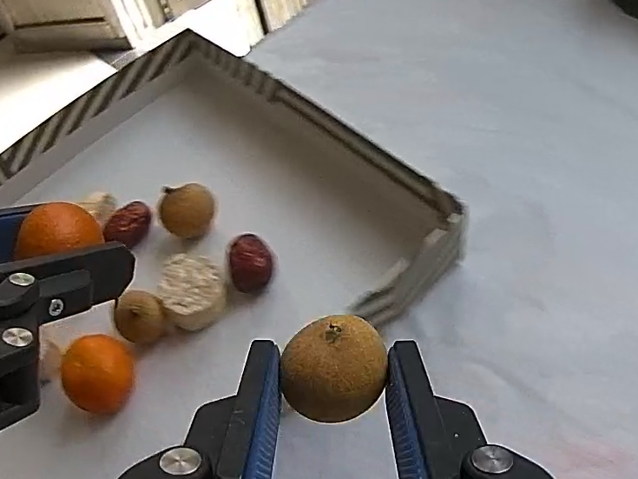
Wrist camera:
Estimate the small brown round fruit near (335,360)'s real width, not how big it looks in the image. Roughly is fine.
Probably around 1 inch.
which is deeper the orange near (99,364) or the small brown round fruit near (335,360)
My answer is the orange.
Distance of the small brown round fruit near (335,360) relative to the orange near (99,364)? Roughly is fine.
About 5 inches, straight-line.
